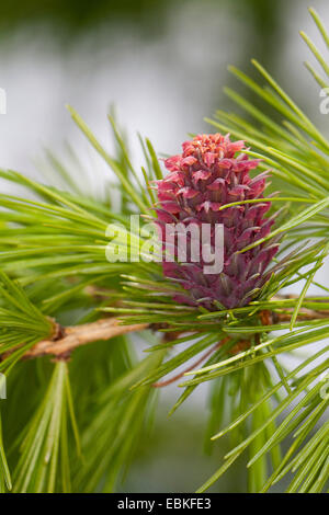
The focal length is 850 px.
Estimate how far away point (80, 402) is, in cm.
15.8
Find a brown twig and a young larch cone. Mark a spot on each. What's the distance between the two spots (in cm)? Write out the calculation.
Brown twig: pixel (81, 336), depth ≈ 13.3 cm
Young larch cone: pixel (203, 204), depth ≈ 11.0 cm
Difference across the image ≈ 2.6 cm
Depth difference = 13.3 − 11.0 = 2.3 cm
Distance = √(difference across the image² + depth difference²) = √(2.6² + 2.3²) = 3.5 cm
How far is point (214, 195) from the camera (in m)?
0.112
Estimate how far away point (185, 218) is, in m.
0.112
